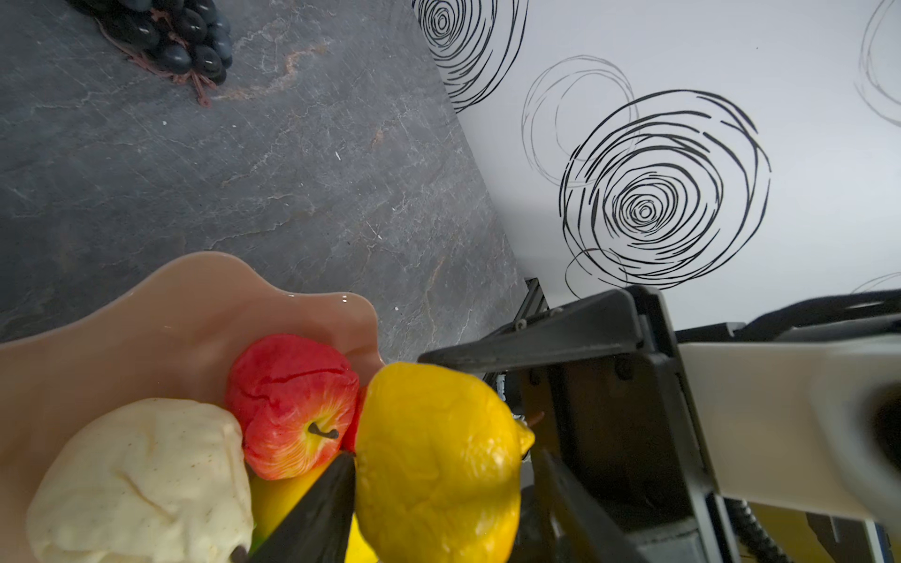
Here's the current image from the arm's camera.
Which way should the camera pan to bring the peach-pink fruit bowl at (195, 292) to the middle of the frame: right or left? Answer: Left.
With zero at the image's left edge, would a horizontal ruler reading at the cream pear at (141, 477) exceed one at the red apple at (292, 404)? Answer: No.
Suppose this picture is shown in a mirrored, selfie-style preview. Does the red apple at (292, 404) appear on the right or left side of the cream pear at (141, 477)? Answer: Left.
